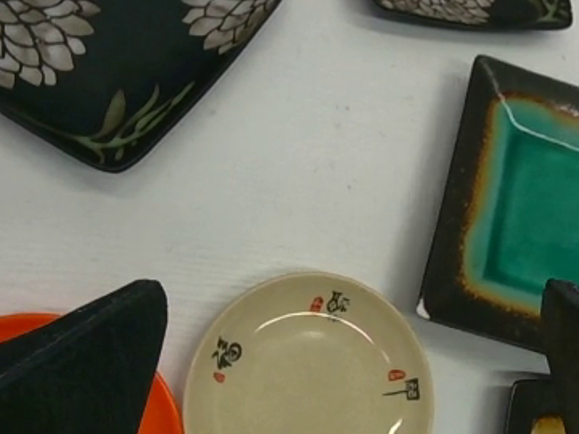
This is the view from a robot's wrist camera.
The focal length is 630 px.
**Question:** Which one is closer to the lens, the round cream plate at (311,404) or the point at (512,229), in this image?
**Answer:** Out of the round cream plate at (311,404) and the point at (512,229), closest to the camera is the round cream plate at (311,404).

**Question:** Which one is closer to the lens, the point at (285,248) or the point at (47,314), in this image?
**Answer:** Out of the point at (285,248) and the point at (47,314), closest to the camera is the point at (47,314).

**Question:** More than 30 centimetres between the camera and the point at (348,285)? Reply YES or NO.
**Answer:** YES

**Question:** From the camera's point of view, is the point at (42,167) more than 20 centimetres away? Reply YES or NO.
**Answer:** YES

**Question:** What's the range from the camera to the point at (73,20)? A rough figure will do.
**Answer:** The photo places the point at (73,20) at a depth of 39 centimetres.

**Question:** Looking at this photo, what's the depth of the point at (45,214)? A rough figure will do.
**Answer:** The z-distance from the camera to the point at (45,214) is 37 centimetres.

